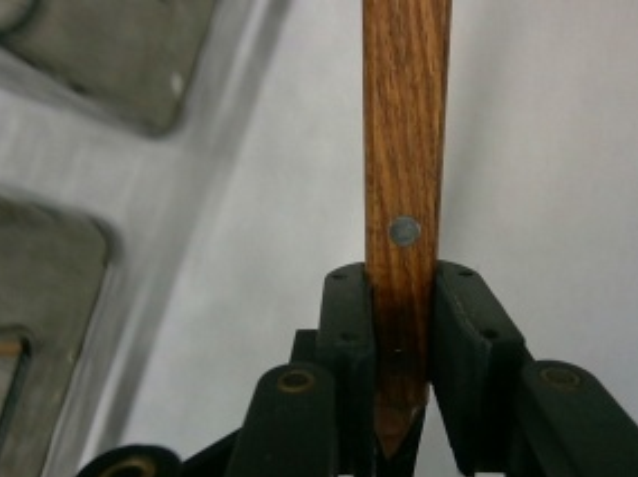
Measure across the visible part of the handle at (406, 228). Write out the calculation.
Physical size: about 1.2 cm
Opposite edges: (366, 228), (437, 228)
Size in the image = 437 - 366 = 71 px
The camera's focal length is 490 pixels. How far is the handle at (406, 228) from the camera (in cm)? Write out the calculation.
Depth = focal length * physical size / size in the image = 490 * 1.2 / 71 = 8.3 cm
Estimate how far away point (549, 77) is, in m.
0.167
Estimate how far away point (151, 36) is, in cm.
13.6
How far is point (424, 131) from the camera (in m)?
0.076
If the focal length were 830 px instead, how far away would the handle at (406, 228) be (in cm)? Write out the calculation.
Depth = focal length * physical size / size in the image = 830 * 1.2 / 71 = 14.0 cm
